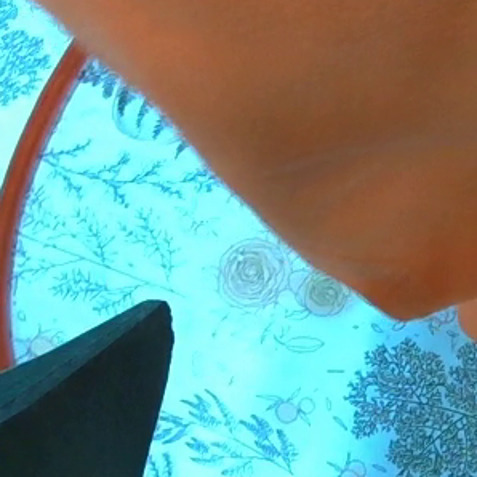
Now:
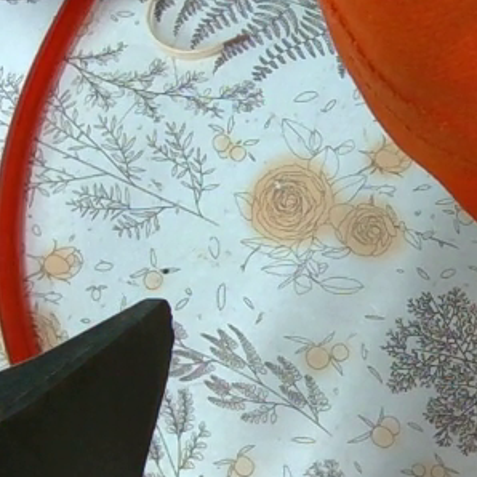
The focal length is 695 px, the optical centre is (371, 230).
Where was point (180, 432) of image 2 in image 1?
out of view
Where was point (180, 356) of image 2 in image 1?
[161, 421]
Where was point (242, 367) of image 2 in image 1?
[219, 426]
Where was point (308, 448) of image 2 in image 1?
out of view
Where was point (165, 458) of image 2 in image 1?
out of view
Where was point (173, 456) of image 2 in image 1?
out of view
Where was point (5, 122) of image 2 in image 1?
out of view
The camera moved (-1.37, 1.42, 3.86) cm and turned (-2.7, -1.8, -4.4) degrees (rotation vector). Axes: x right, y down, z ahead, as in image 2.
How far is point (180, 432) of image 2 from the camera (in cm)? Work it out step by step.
Match in image 1: out of view, so can't triangulate
Estimated depth: about 32.3 cm
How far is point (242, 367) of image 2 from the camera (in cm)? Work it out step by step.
Match in image 1: (219, 426)
Lens distortion: small
With the camera's turn undone = (219, 426) rotated by (2.7, 1.8, 4.4) degrees = (230, 379)
Parallax in x = 230 - 242 = -12 px
Pixels from centre = 230 - 371 = -141 px
Depth = (focal length * move right - pixels from centre * move ahead) / parallax = (695 * (-1.37) - (-141) * 3.86) / (-12) = (-952.15 - (-544.26)) / (-12) = -407.89 / (-12) = 34.0 cm
